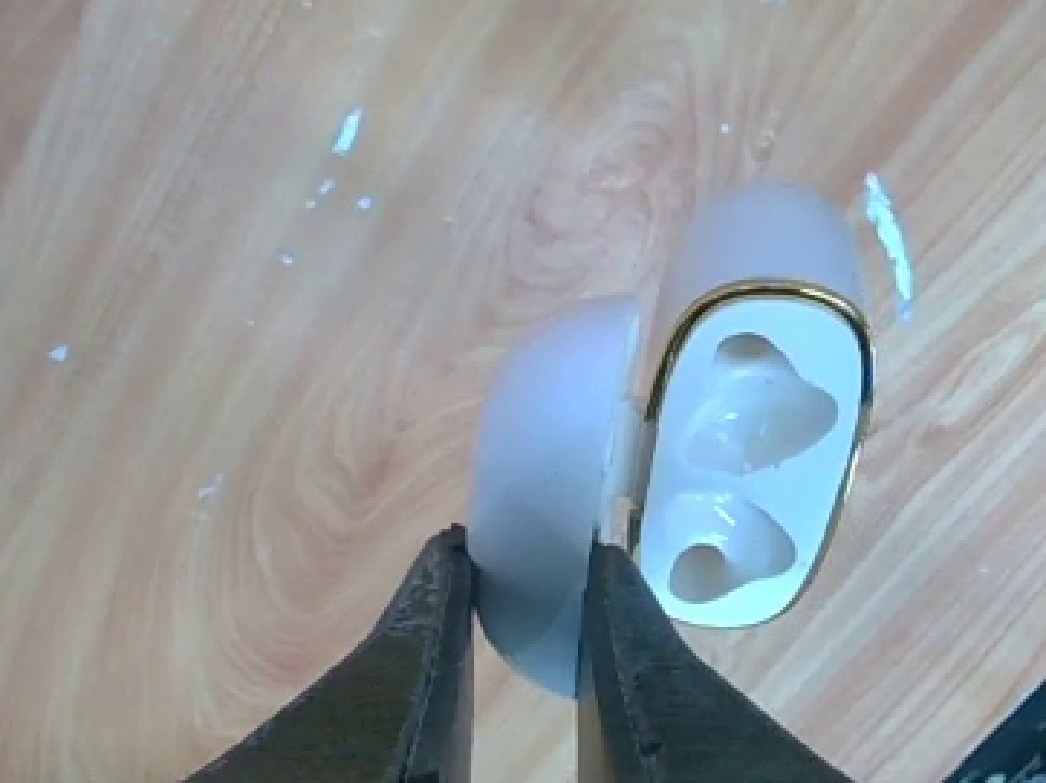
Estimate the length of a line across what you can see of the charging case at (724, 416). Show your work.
Actual size ≈ 4.3 cm
Opposite edges: (473, 512), (872, 360)
Apparent size = √((872 − 473)² + (512 − 360)²) = 427 px
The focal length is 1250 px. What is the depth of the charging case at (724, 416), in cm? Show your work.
Depth = focal length × actual size ÷ apparent size = 1250 × 4.3 ÷ 427 = 12.6 cm
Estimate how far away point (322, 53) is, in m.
0.215
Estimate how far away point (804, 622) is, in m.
0.289
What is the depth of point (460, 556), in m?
0.133
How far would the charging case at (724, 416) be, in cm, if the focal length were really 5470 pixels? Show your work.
Depth = focal length × actual size ÷ apparent size = 5470 × 4.3 ÷ 427 = 55.1 cm
